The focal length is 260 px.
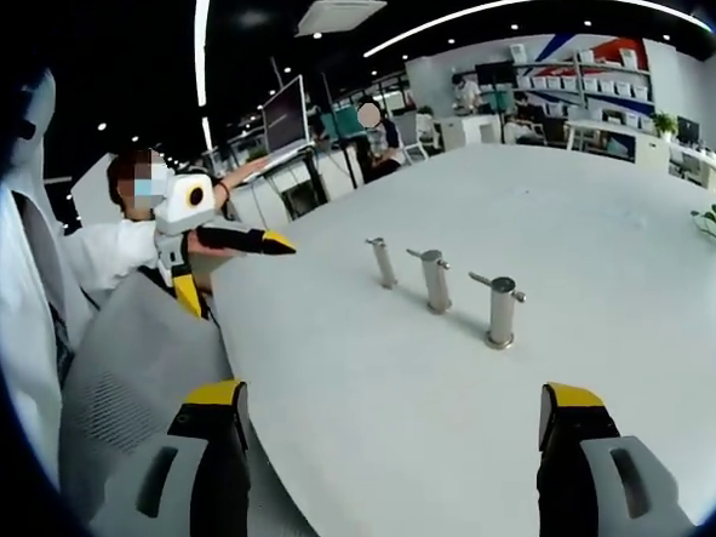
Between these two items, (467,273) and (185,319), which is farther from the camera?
(185,319)

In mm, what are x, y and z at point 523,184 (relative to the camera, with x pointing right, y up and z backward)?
(364, 191, -469)

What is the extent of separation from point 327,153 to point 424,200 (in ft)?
6.186

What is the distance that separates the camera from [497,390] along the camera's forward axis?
0.524 feet

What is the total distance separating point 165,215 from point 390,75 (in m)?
6.348

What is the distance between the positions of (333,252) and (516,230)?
299 mm

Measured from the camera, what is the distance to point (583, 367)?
0.137m

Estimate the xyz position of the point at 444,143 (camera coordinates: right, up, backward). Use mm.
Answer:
(1157, 1745, -3158)

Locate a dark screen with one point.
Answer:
(284,113)

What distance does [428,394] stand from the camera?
0.180 metres

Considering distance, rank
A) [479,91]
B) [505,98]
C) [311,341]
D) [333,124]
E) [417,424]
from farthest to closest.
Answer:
[479,91] > [505,98] > [333,124] > [311,341] > [417,424]

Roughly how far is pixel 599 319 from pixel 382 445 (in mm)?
226

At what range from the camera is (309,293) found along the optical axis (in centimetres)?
35.7

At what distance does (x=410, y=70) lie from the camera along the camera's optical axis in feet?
15.256

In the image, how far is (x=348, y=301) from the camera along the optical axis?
31.7 cm

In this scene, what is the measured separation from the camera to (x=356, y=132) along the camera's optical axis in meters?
1.834

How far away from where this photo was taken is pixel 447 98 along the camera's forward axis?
4437mm

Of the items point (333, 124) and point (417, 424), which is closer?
point (417, 424)
